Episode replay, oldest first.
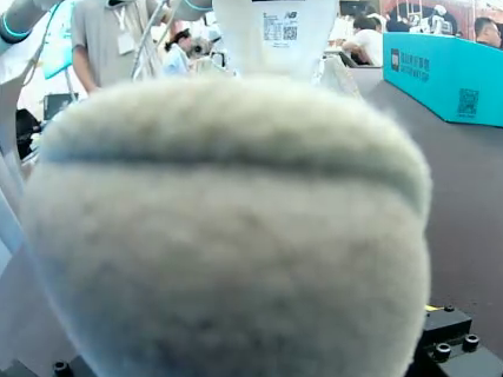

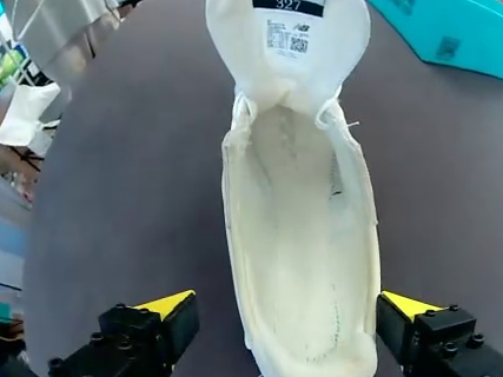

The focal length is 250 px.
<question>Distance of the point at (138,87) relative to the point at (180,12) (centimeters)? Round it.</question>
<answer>29 cm</answer>
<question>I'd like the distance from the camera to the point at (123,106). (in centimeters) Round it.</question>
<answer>32 cm</answer>
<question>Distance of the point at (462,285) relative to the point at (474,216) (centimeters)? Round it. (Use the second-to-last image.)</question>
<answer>8 cm</answer>
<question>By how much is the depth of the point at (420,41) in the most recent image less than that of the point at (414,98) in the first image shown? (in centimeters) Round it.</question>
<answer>12 cm</answer>
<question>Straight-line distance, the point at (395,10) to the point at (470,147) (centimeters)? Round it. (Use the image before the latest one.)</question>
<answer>610 cm</answer>
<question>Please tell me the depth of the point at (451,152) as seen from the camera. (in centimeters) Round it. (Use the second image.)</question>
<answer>22 cm</answer>
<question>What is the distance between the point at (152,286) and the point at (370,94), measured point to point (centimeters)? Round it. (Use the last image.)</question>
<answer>32 cm</answer>
